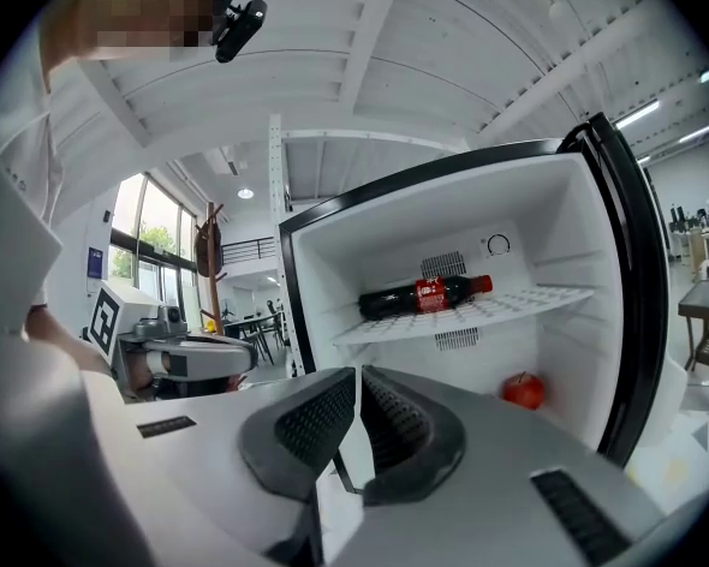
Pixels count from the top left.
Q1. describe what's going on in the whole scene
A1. a gray gripper with black fingertips points toward a small open fridge with a white interior. a dark bottle with a red label and cap lies on the shelf, and a round red fruit sits below it. behind is a bright room with a white ceiling, tall windows, a wooden coat stand and another gripper-like device off to the left.

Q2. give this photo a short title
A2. gripper facing an open fridge

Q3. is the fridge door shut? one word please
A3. no

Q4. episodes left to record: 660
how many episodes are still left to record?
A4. 660 episodes

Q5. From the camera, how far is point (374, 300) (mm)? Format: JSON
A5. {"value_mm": 343}

